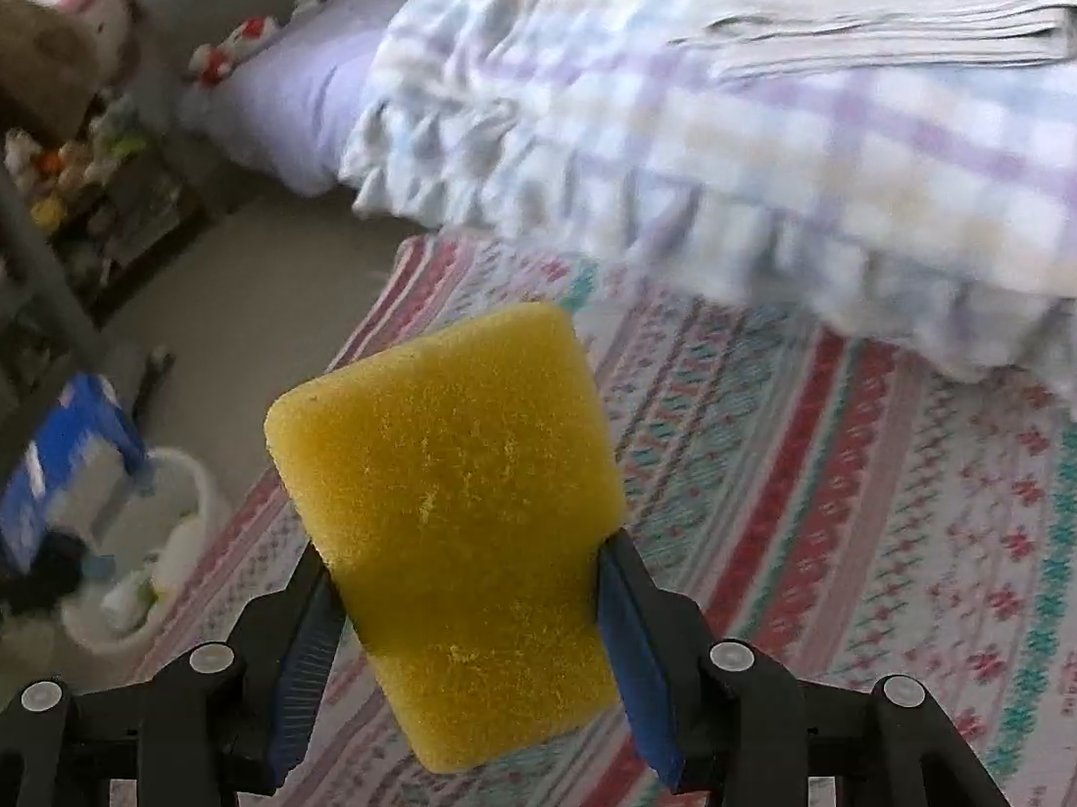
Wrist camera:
Q1. The yellow sponge less wide than 20 mm?
(A) Yes
(B) No
A1. (B)

Q2. Report the point-to-point distance between the brown blanket located at (x=14, y=82) and the patterned bedspread located at (x=868, y=515).
(A) 1233 mm
(B) 288 mm
(C) 2550 mm
(D) 596 mm
A2. (A)

Q3. which is nearer, the yellow sponge or the brown blanket
(A) the brown blanket
(B) the yellow sponge
A3. (B)

